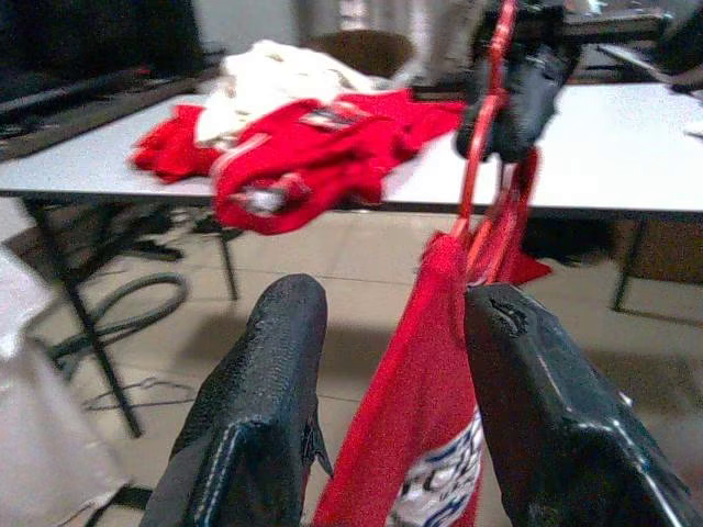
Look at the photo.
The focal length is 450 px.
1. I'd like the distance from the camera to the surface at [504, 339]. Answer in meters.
0.074 m
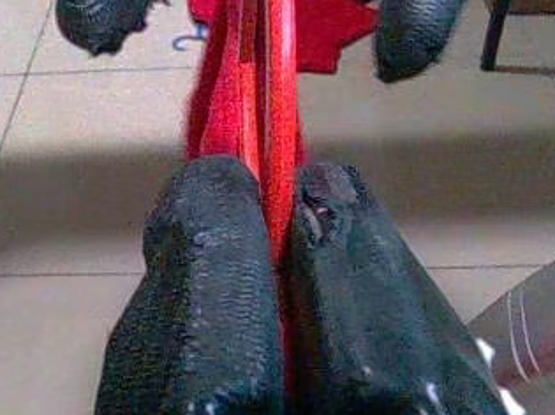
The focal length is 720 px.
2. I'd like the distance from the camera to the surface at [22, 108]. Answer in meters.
1.379 m
